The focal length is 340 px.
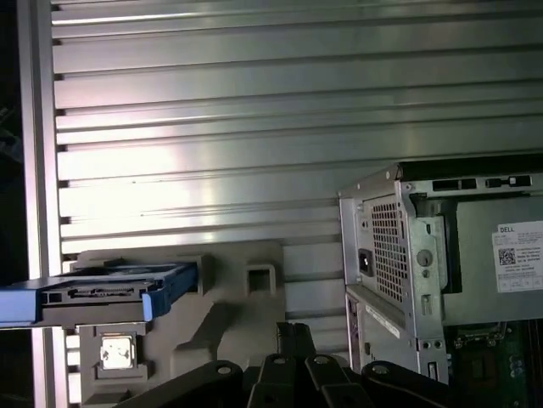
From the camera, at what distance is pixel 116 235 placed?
36.2cm

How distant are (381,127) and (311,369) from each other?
0.32m

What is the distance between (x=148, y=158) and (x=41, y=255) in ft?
0.51

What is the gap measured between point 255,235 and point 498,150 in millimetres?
289

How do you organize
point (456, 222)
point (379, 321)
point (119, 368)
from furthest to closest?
point (119, 368), point (379, 321), point (456, 222)

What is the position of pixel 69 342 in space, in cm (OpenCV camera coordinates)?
(-21.7, 14.3, 35.5)

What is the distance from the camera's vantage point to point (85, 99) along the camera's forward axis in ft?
1.21

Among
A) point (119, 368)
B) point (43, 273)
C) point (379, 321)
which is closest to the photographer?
point (379, 321)

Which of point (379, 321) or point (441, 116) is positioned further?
point (441, 116)

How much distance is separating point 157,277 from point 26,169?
0.24 metres

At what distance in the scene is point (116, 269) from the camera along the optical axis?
1.017ft

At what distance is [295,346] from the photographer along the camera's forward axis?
0.13 m

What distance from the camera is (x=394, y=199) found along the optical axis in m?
0.24

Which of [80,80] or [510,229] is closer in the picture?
[510,229]

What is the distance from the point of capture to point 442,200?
0.653 feet

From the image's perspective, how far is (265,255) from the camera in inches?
14.12

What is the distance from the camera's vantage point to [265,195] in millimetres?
367

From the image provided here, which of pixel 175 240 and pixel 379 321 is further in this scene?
pixel 175 240

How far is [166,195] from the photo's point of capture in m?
0.36

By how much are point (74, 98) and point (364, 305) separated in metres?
0.37

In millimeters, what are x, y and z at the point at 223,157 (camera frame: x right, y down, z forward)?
(-53, -55, 368)

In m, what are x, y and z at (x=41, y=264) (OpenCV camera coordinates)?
(-0.249, 0.061, 0.359)

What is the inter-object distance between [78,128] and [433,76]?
0.40 metres
